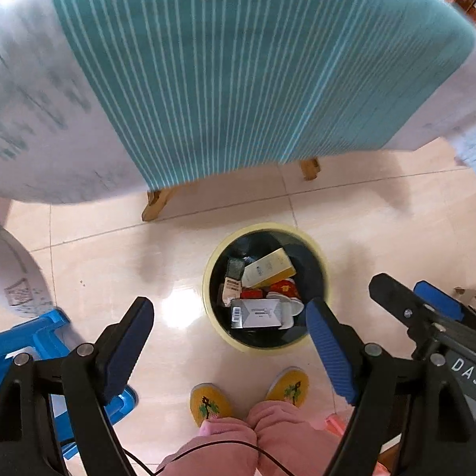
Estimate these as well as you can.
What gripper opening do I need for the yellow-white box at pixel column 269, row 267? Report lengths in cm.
About 6.5 centimeters
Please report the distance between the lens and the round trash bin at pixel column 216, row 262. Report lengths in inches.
About 17.7 inches
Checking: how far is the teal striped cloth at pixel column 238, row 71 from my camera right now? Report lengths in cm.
About 9.4 centimeters
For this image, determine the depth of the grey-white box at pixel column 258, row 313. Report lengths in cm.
About 48.7 centimeters
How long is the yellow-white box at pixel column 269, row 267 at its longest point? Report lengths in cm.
About 12.1 centimeters
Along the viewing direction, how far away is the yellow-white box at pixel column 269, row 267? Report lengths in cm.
About 53.6 centimeters
